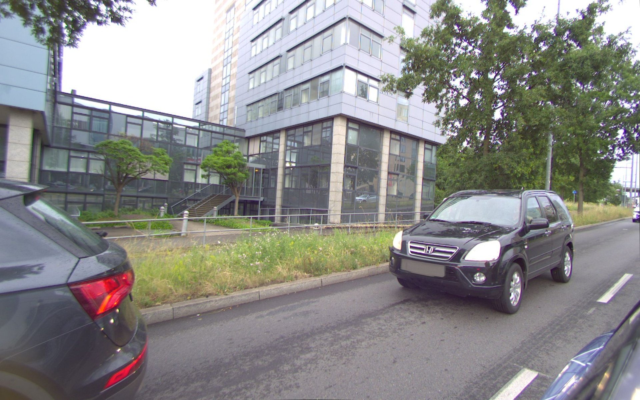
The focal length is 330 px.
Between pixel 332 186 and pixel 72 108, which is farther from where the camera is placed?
pixel 72 108

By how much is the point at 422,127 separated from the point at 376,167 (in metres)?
6.33

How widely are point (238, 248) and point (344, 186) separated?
18669 mm

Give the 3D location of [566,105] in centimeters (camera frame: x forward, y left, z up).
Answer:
(1153, -872, 303)

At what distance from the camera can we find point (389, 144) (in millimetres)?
27371

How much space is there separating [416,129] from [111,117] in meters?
26.0

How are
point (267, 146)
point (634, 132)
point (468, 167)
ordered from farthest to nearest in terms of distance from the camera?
point (267, 146)
point (634, 132)
point (468, 167)

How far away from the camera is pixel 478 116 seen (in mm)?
11992

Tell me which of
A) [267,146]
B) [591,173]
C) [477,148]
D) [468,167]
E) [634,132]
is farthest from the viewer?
[267,146]

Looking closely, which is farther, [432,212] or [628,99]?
[628,99]

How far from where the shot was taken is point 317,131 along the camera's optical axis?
28627 mm

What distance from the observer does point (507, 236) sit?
4295mm

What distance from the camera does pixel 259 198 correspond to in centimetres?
3213

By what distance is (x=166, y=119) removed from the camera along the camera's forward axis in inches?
1203

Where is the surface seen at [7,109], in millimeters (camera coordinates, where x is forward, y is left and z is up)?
(13730, 12806, 3458)

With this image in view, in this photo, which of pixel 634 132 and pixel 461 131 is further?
pixel 634 132

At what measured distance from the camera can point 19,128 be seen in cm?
1336

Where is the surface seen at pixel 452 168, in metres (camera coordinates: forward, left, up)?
(13.10, -5.43, 1.07)

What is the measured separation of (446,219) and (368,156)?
20975mm

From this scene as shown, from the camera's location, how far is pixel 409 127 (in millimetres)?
28162

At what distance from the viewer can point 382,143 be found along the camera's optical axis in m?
27.1

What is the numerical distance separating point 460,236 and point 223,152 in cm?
2382

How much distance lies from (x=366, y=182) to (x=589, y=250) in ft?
56.1
